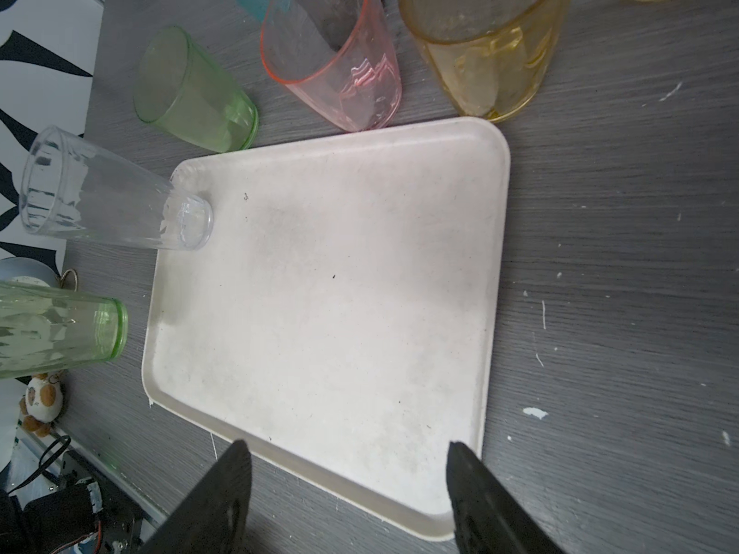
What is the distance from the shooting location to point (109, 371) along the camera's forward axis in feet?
1.36

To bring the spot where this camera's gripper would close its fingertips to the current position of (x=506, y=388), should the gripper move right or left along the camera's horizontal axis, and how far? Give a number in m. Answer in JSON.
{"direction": "right", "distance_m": 0.093}

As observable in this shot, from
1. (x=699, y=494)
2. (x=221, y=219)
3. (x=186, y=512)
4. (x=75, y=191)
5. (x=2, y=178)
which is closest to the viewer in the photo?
(x=186, y=512)

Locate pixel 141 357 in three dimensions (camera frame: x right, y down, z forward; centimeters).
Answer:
(-29.5, 9.6, 38.7)

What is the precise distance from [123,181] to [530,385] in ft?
1.13

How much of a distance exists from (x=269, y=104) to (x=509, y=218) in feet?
0.88

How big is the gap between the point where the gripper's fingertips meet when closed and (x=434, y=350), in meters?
0.14

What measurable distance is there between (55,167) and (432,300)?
31.0 centimetres

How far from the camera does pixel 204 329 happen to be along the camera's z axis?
0.33 meters

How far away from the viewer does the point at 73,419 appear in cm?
44.8

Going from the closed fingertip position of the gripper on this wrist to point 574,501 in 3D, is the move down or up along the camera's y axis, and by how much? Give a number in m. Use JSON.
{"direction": "down", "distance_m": 0.070}

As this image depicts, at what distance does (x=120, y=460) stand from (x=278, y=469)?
0.879ft

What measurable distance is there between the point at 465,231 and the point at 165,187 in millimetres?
279

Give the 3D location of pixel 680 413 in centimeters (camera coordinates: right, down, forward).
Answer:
(16.2, 6.7, 17.0)

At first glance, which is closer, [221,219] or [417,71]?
[417,71]

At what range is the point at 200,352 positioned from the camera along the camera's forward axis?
331 mm

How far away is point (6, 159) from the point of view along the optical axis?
480mm

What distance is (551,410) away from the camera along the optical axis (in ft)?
0.64

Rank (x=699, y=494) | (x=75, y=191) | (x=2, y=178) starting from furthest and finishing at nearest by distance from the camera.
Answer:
(x=2, y=178), (x=75, y=191), (x=699, y=494)

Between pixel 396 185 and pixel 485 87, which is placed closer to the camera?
pixel 485 87

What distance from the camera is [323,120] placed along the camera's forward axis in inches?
11.64

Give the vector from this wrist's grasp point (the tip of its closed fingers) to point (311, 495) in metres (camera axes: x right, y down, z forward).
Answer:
(-0.046, 0.121, 0.165)

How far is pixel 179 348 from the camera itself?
34.8 centimetres

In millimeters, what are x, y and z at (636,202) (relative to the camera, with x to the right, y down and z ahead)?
(154, -40, 187)

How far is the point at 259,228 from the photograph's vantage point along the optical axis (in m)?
0.31

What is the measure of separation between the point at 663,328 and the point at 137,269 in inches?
21.05
